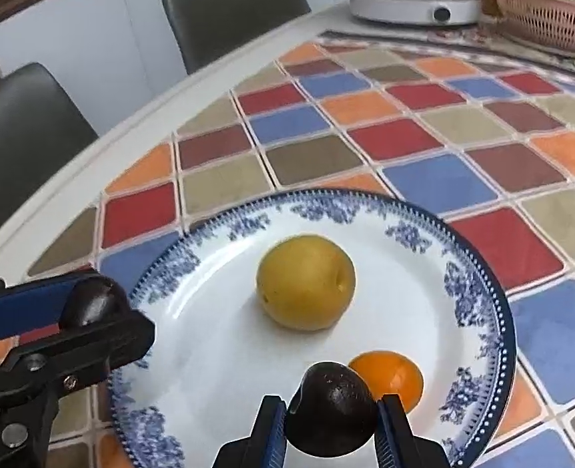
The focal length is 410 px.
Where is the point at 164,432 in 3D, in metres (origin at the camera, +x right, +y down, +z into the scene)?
(-0.062, 0.094, 0.178)

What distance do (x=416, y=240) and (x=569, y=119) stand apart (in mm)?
285

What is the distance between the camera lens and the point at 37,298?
13.5 centimetres

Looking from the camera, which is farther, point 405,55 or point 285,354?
point 405,55

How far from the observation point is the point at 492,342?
17.8 centimetres

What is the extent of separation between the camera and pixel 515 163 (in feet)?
1.00

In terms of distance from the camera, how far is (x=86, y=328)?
0.389 ft

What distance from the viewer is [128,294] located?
0.878 feet

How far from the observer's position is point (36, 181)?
70.5cm

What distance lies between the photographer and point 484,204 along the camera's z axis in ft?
0.89

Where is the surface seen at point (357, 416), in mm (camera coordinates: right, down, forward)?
(19, 50, 103)

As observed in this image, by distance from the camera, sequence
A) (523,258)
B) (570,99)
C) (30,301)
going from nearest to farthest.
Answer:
1. (30,301)
2. (523,258)
3. (570,99)

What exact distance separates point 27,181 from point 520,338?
83.0 centimetres

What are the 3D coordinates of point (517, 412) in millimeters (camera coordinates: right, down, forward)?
(110, 83, 161)

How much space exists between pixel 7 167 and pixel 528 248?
838mm

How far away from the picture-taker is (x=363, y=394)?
0.354ft

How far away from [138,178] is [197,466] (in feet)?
0.95

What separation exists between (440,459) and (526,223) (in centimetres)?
22.6

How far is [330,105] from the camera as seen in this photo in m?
0.42

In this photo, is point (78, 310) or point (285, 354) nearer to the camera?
point (78, 310)

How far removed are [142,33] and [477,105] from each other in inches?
37.68

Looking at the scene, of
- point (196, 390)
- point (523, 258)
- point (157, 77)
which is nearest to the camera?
point (196, 390)

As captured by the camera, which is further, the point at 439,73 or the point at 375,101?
the point at 439,73
